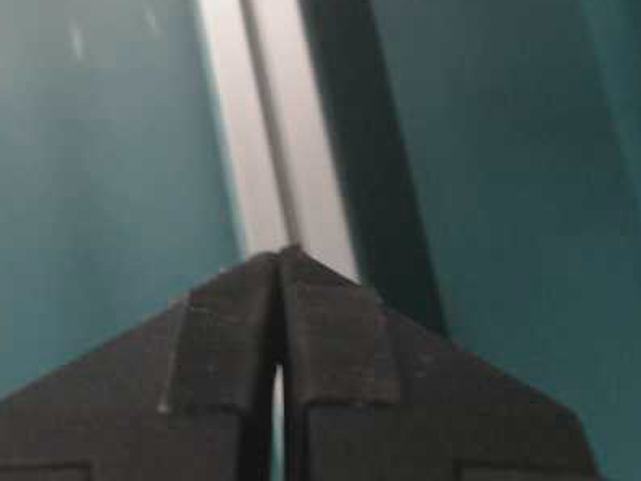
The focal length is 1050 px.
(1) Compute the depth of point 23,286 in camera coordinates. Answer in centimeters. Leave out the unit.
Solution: 35.5
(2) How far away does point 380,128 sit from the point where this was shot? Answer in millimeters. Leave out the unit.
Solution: 354
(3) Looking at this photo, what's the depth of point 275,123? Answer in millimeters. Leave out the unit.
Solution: 338
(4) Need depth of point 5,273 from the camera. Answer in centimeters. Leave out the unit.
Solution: 35.6
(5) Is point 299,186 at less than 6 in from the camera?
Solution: no
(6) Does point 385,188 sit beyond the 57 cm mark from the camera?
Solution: no
